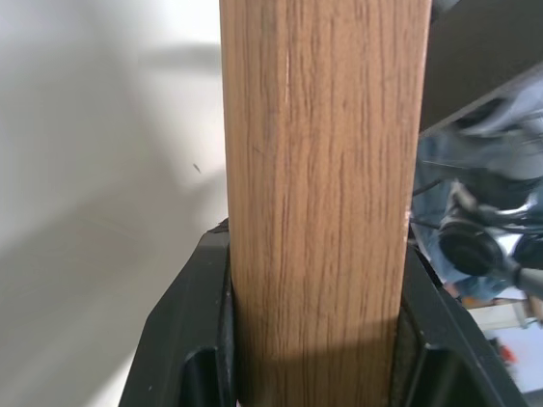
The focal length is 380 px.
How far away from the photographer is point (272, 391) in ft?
0.211

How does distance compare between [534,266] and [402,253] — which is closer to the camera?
[402,253]

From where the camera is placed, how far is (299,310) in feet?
0.198

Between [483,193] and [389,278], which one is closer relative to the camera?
[389,278]

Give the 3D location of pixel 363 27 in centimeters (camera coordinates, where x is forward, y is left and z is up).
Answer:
(5.3, -1.3, 2.5)

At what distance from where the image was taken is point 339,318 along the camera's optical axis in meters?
0.061

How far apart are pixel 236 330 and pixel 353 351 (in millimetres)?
20

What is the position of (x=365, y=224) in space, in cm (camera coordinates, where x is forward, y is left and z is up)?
(5.9, -1.4, -0.3)

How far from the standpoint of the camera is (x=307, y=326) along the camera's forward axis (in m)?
0.061

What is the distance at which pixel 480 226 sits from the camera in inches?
13.32

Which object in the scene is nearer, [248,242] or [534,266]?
[248,242]

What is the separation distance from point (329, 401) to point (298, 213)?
3.3cm

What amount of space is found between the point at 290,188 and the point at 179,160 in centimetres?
15.5

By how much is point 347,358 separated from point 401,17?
0.174 feet

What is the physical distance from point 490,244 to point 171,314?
1.146 ft

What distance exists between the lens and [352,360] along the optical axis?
0.063 meters

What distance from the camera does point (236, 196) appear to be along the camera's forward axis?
0.202 feet

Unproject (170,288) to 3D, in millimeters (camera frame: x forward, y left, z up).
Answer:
(66, 18, -15)

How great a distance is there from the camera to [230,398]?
0.061 m

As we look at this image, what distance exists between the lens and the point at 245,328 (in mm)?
64
